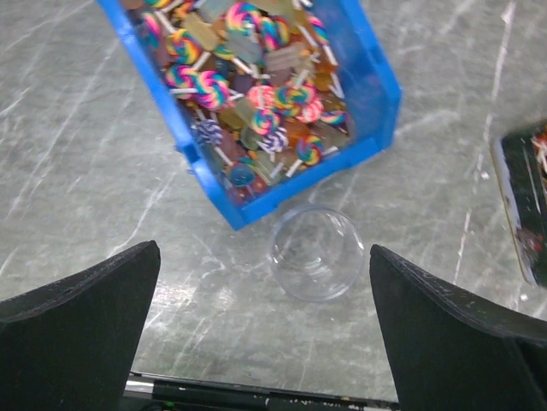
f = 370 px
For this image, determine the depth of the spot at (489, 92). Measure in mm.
375 millimeters
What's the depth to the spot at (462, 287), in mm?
389 millimeters
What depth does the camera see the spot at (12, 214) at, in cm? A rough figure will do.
34 centimeters
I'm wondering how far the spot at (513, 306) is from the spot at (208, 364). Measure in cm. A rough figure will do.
33 centimeters
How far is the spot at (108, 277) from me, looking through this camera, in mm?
105 millimeters
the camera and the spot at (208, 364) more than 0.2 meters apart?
Yes
